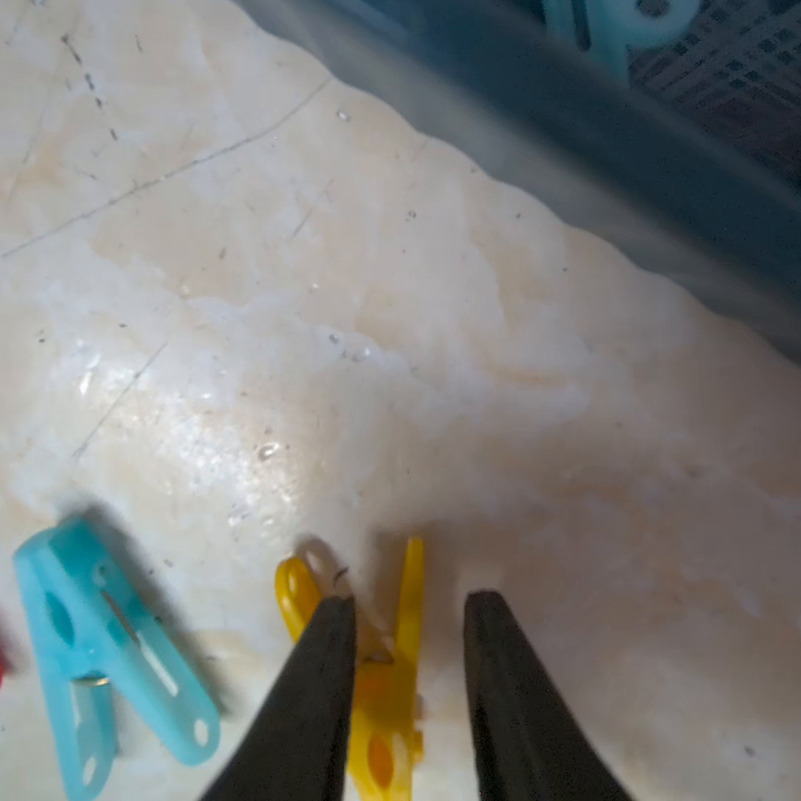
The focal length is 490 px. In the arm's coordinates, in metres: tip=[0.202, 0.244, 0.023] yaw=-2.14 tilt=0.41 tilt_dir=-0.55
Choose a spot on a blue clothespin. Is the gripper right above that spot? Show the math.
Blue clothespin: pixel (99, 640)
Spot straight below the gripper: (405, 599)
Offset right in the image ≈ -0.062 m
Offset up in the image ≈ -0.004 m
Image right, in the arm's axes = (cos(yaw), sin(yaw)) = (cos(-2.14), sin(-2.14)) = (-0.539, -0.842)
Image up, in the arm's axes = (-sin(yaw), cos(yaw)) = (0.842, -0.539)
Move = offset right * image right + offset up * image up = -0.062 * (-0.539, -0.842) + (-0.004) * (0.842, -0.539) = (0.030, 0.054) m
Target = tip + move = (0.202, 0.244) + (0.030, 0.054) = (0.232, 0.298) m
Distance to move = sqrt(0.030^2 + 0.054^2) = 0.062 m
Lined up (within 0.02 m)? 0.062 >= 0.02, so no
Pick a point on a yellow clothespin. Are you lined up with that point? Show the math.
Yellow clothespin: pixel (387, 744)
Spot straight below the gripper: (405, 599)
Offset right in the image ≈ -0.004 m
Offset up in the image ≈ -0.024 m
Image right, in the arm's axes = (cos(yaw), sin(yaw)) = (cos(-2.14), sin(-2.14)) = (-0.539, -0.842)
Image up, in the arm's axes = (-sin(yaw), cos(yaw)) = (0.842, -0.539)
Move = offset right * image right + offset up * image up = -0.004 * (-0.539, -0.842) + (-0.024) * (0.842, -0.539) = (-0.018, 0.016) m
Target = tip + move = (0.202, 0.244) + (-0.018, 0.016) = (0.184, 0.260) m
Distance to move = sqrt((-0.018)^2 + 0.016^2) = 0.024 m
Lined up (within 0.02 m)? 0.024 >= 0.02, so no
